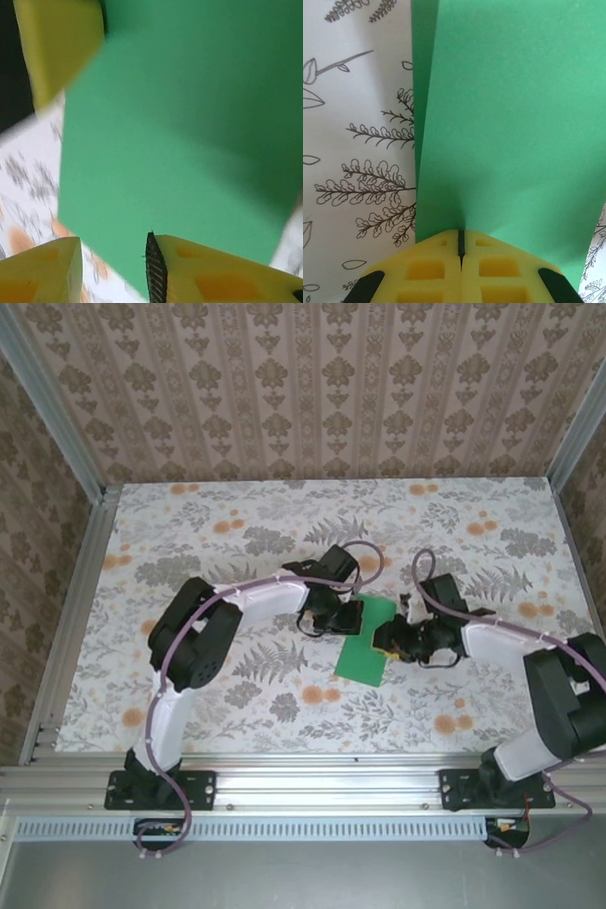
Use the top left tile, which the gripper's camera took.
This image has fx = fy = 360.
Relative to where the jaws point in the wrist view, the paper at x=212, y=59 is 4.2 cm up.
In this image, the paper at x=212, y=59 sits on the gripper's right.
Ignoring sideways offset, the paper at x=212, y=59 is ahead of the fingertips along the approach axis by 2.9 cm.
